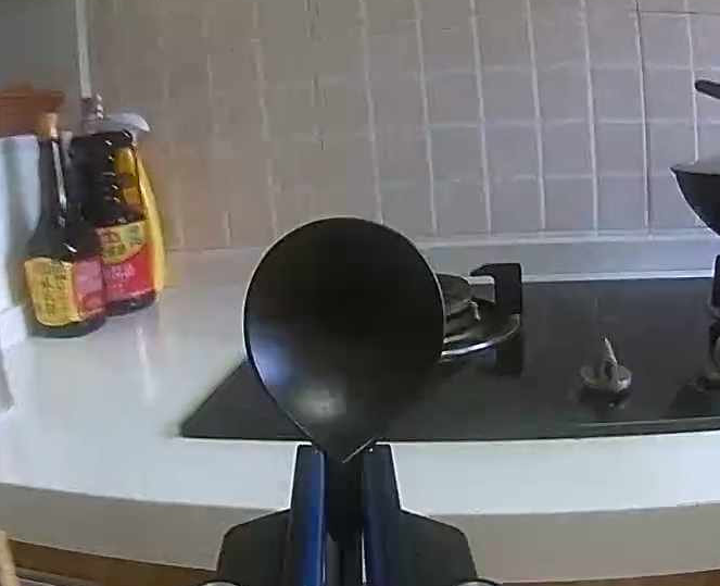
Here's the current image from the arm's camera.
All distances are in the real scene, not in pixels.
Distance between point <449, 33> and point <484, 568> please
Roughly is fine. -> Taking depth into account, point <449, 33> and point <484, 568> are 71 cm apart.
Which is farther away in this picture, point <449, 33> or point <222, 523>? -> From the camera's viewpoint, the farther of point <449, 33> and point <222, 523> is point <449, 33>.
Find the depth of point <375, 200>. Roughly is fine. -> The camera's distance to point <375, 200> comes out to 92 cm.
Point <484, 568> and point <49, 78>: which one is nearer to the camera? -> Depth-wise, of point <484, 568> and point <49, 78>, the nearer is point <484, 568>.
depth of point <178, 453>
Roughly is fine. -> The picture puts point <178, 453> at a depth of 44 cm.
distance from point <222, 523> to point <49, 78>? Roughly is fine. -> The 3D distance between point <222, 523> and point <49, 78> comes to 82 cm.
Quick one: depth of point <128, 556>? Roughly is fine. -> From where the picture was taken, point <128, 556> is about 40 cm away.
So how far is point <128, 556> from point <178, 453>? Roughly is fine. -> The actual distance between point <128, 556> and point <178, 453> is close to 8 cm.
